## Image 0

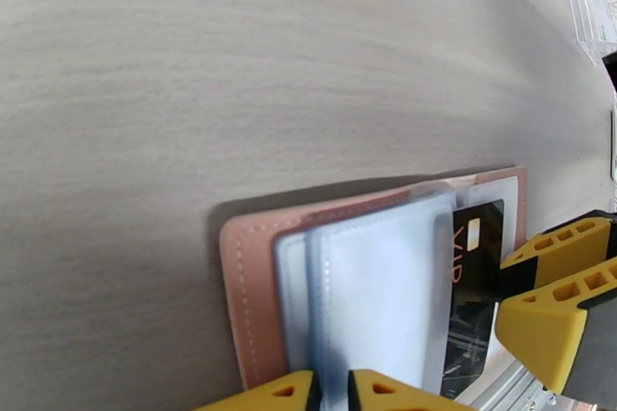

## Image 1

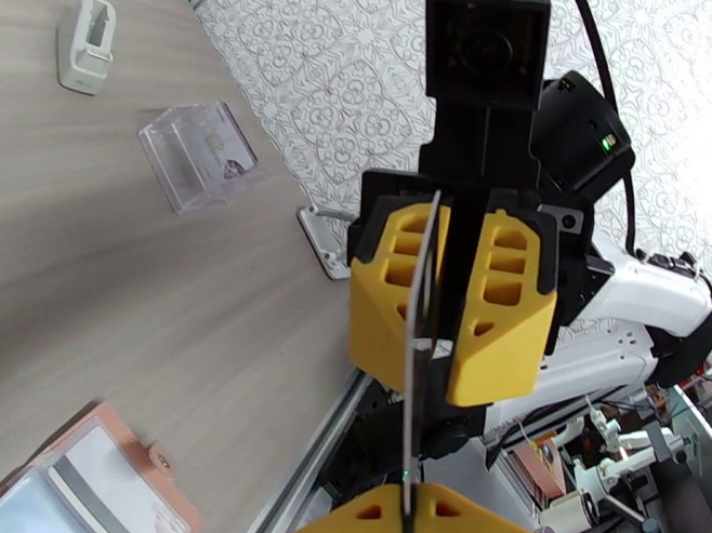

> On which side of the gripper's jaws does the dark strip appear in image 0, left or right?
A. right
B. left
A
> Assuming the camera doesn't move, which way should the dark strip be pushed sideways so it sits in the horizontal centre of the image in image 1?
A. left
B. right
B
